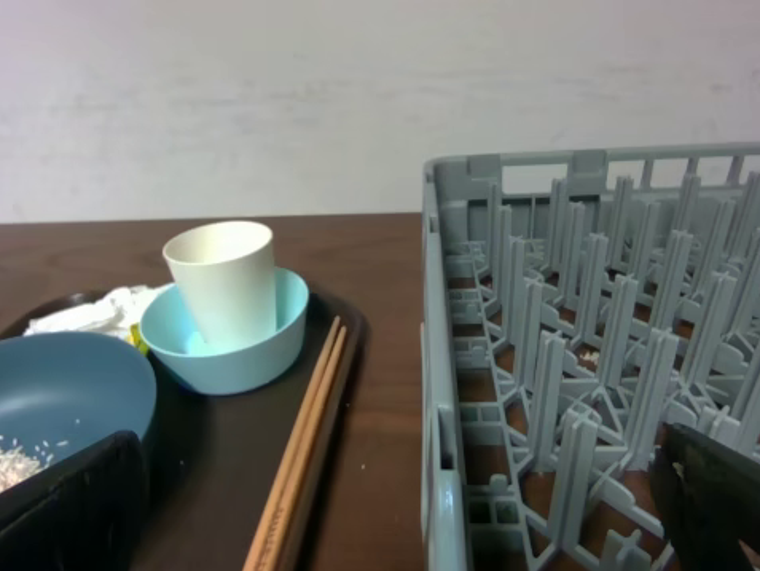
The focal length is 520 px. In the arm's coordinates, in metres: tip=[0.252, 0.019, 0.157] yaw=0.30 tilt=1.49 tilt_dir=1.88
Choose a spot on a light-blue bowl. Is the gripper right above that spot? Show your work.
Light-blue bowl: at (215, 374)
Spot straight below the gripper: below the image
Gap right in the image ≈ -0.127 m
Gap up in the image ≈ 0.199 m
Image right, in the arm's axes = (cos(yaw), sin(yaw)) = (cos(0.30), sin(0.30)) = (0.955, 0.296)
Image up, in the arm's axes = (-sin(yaw), cos(yaw)) = (-0.296, 0.955)
Move = gap right × image right + gap up × image up = -0.127 × (0.955, 0.296) + 0.199 × (-0.296, 0.955) = (-0.180, 0.152) m
Target = tip + move = (0.252, 0.019) + (-0.180, 0.152) = (0.072, 0.171) m
Length of the move = √((-0.180)² + 0.152²) = 0.236 m
Lined up (within 0.02 m)? 0.236 ≥ 0.02, so no
